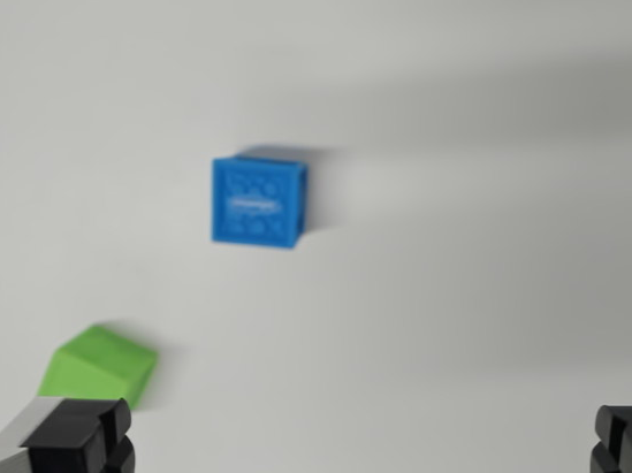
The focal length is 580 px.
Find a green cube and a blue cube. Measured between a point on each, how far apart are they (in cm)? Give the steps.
Green cube: pixel (101, 365), depth ≈ 40.4 cm
Blue cube: pixel (259, 193), depth ≈ 37.3 cm
Difference in the image plane ≈ 16.2 cm
Depth difference = 40.4 − 37.3 = 3.1 cm
Distance = √(difference in the image plane² + depth difference²) = √(16.2² + 3.1²) = 16.5 cm
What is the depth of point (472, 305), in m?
0.436
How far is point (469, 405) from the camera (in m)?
0.454
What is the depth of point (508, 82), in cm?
40.2
